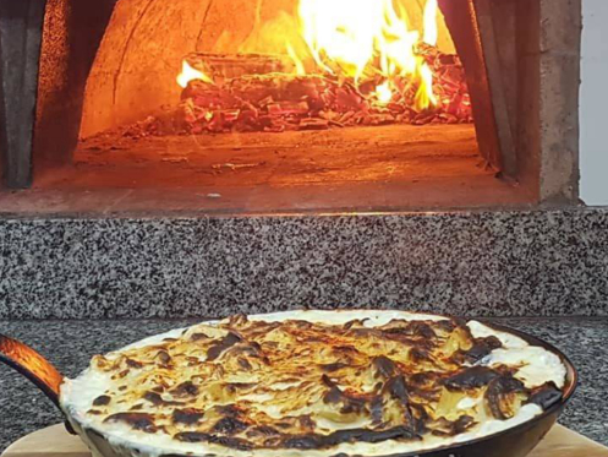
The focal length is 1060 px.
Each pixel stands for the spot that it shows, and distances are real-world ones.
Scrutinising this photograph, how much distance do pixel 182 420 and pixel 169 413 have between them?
0.10ft

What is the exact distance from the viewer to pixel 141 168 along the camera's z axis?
2.65 meters

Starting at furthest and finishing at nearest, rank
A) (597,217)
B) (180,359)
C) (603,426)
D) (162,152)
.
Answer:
(162,152), (597,217), (603,426), (180,359)

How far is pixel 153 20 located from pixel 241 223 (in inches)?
48.5

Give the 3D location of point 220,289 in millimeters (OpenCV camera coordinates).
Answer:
(-168, 124, 2151)

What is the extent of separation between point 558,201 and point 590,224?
0.08m

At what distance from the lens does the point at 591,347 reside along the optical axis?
6.30 ft

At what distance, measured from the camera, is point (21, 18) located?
240 cm

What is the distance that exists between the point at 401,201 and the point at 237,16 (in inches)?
54.7

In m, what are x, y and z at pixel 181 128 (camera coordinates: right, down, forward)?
(-0.37, -0.30, 3.17)

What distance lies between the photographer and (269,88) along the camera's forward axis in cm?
323

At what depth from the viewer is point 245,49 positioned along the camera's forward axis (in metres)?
3.33

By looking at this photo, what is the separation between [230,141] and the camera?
3024mm

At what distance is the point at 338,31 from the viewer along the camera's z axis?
3.15m

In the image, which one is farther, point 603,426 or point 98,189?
point 98,189

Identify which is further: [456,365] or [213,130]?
[213,130]

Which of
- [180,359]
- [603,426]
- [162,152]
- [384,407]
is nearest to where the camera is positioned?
[384,407]

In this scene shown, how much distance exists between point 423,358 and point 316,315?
222 millimetres

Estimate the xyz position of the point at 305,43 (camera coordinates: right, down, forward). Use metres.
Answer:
(0.00, -0.57, 3.27)

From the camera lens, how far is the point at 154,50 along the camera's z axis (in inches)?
126

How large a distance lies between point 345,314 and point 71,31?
151 cm

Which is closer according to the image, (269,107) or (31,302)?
(31,302)

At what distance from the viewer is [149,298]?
7.10ft
